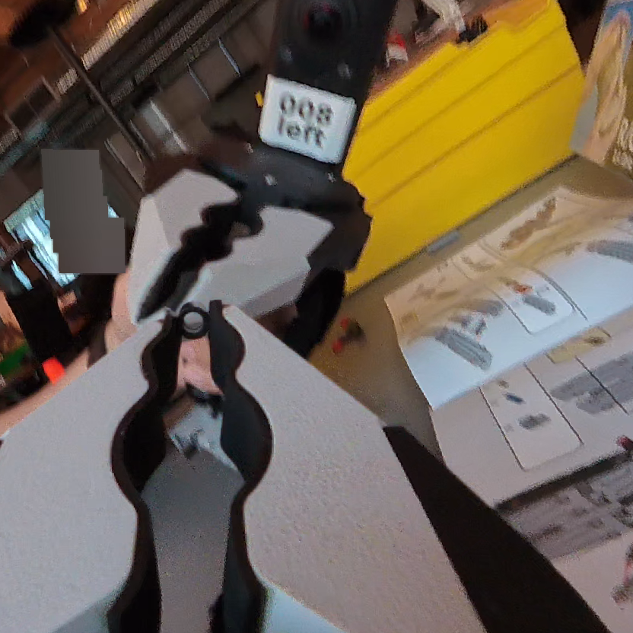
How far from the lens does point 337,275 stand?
277 millimetres

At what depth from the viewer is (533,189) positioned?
1.514 ft

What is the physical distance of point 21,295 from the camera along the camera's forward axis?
2515mm

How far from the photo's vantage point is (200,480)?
0.353m

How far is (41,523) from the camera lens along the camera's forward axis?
0.072 meters

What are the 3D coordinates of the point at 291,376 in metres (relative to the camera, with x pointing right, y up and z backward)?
(-0.006, -0.011, -0.109)

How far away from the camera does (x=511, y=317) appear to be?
28.2cm

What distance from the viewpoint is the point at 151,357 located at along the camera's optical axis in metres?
0.111

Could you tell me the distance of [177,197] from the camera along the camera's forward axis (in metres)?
0.213

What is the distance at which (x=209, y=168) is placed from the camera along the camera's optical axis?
25.4cm
